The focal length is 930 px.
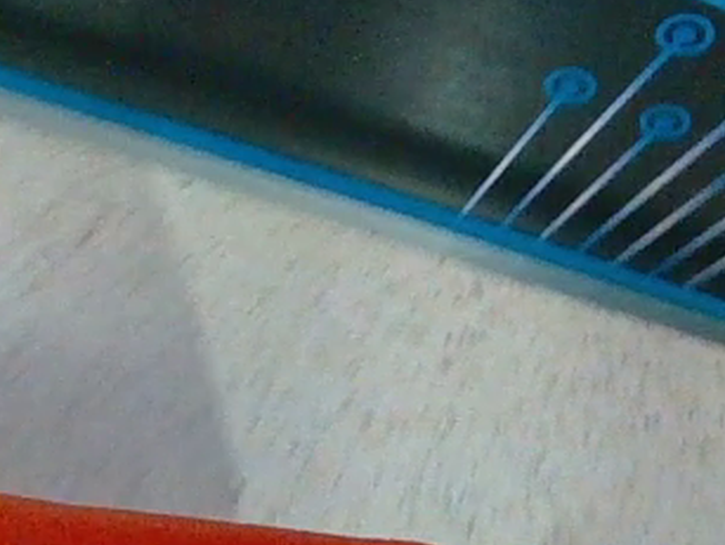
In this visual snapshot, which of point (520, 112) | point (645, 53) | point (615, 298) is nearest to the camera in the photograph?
point (645, 53)

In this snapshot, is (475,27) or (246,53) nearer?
(475,27)

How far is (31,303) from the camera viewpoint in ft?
1.057

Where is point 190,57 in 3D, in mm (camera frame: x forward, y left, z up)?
(340, 61, 76)

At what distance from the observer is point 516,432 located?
35.5cm

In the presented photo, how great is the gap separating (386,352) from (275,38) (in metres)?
0.120

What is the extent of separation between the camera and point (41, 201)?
337mm

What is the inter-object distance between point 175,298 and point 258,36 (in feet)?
0.315

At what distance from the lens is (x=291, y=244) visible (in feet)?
1.174

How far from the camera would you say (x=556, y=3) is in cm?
28.1

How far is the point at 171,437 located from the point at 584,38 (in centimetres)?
18.9

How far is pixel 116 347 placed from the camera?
0.325 m

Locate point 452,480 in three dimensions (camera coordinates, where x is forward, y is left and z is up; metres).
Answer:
(0.341, -0.034, -0.078)

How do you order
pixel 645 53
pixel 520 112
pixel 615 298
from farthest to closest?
pixel 615 298, pixel 520 112, pixel 645 53

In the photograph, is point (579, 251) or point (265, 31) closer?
point (265, 31)

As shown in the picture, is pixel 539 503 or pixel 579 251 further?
pixel 579 251

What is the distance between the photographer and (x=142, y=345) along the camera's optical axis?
328 millimetres

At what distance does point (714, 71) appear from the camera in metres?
0.292

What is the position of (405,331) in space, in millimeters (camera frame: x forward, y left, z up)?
(358, -17, -23)

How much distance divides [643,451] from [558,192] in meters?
0.111

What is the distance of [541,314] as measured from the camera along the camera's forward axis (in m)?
0.378

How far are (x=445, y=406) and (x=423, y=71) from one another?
124 mm

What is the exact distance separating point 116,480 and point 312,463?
0.068 metres
